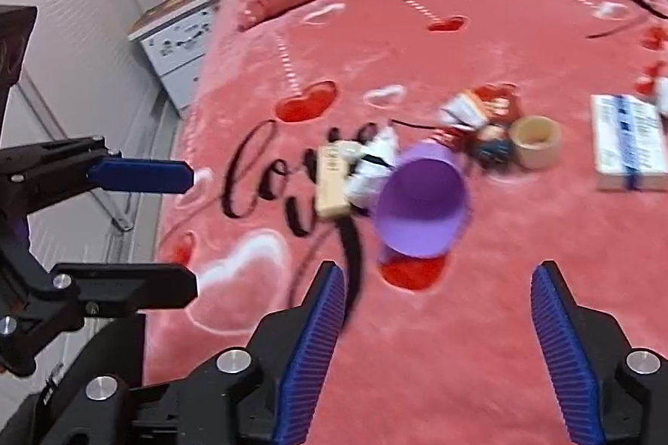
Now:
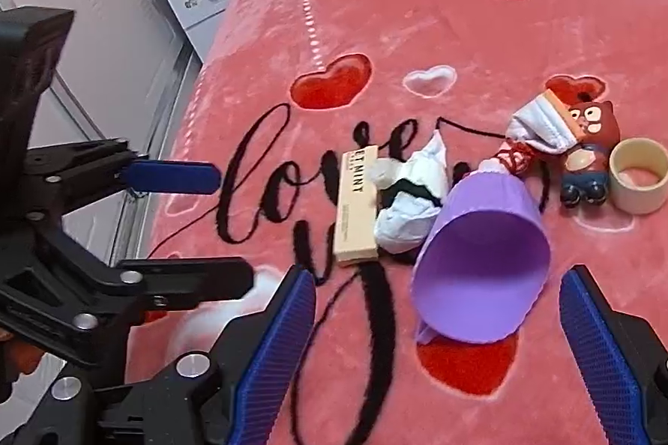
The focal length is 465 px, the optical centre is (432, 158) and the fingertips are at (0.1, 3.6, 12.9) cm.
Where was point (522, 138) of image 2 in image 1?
[449, 123]
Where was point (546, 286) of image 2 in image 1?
[469, 220]
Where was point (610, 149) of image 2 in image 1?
[511, 124]
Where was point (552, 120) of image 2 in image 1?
[470, 109]
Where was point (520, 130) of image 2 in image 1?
[448, 118]
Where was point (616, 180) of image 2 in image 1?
[516, 144]
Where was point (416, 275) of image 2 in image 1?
[376, 219]
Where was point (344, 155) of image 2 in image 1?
[320, 149]
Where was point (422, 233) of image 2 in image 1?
[379, 188]
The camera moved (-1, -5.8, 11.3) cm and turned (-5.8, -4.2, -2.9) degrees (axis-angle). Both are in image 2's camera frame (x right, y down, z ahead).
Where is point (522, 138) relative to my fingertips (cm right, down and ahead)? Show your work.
In image 1: (449, 123)
Lens distortion: small
Without the rotation = (449, 123) rotated by (5.8, 4.2, 2.9) degrees = (487, 77)
Shift in y = 77 − 138 = -61 px
Pixels from centre = 77 − 158 = -81 px
Depth = (focal length × move down − pixels from centre × move ahead) / shift = (465 × (-5.8) − (-81) × 11.3) / (-61) = (-2697 − (-915.3)) / (-61) = -1781.7 / (-61) = 29.2 cm
Right of the camera ≈ 5.8 cm
Down from the camera ≈ -1.3 cm
Offset = (right, down, depth) − fingertips = (5.8, -1.3, 29.2) − (0.1, 3.6, 12.9) = (5.7, -4.9, 16.3) cm
Between the fingers? no
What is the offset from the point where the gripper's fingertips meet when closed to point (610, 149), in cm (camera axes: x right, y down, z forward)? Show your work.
In image 1: (511, 124)
Lens distortion: small
Without the rotation = (511, 124) rotated by (5.8, 4.2, 2.9) degrees = (551, 80)
Shift in y = 80 − 149 = -69 px
Pixels from centre = 80 − 158 = -78 px
Depth = (focal length × move down − pixels from centre × move ahead) / shift = (465 × (-5.8) − (-78) × 11.3) / (-69) = (-2697 − (-881.4)) / (-69) = -1815.6 / (-69) = 26.3 cm
Right of the camera ≈ 10.7 cm
Down from the camera ≈ -0.6 cm
Offset = (right, down, depth) − fingertips = (10.7, -0.6, 26.3) − (0.1, 3.6, 12.9) = (10.6, -4.2, 13.4) cm
Between the fingers? no
